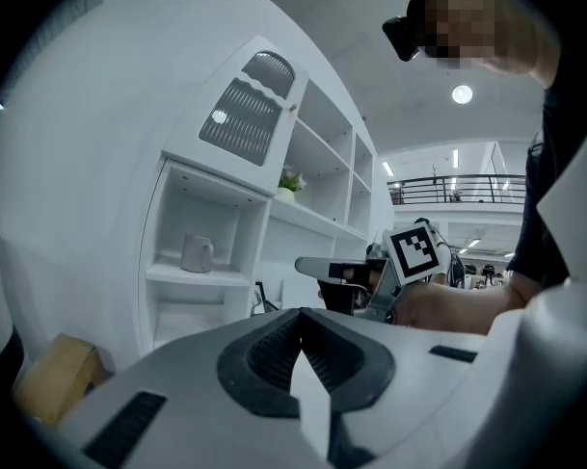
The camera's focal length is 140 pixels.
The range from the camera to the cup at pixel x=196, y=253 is 32.7cm.
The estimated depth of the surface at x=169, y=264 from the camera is 33.0cm.
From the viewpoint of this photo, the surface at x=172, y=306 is 41.6cm away.
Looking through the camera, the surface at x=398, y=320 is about 14.5cm away.
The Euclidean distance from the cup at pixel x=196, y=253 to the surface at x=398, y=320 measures 42.5cm.
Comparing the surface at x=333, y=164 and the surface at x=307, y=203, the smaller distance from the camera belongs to the surface at x=333, y=164.
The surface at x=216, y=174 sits 31.0cm from the camera.
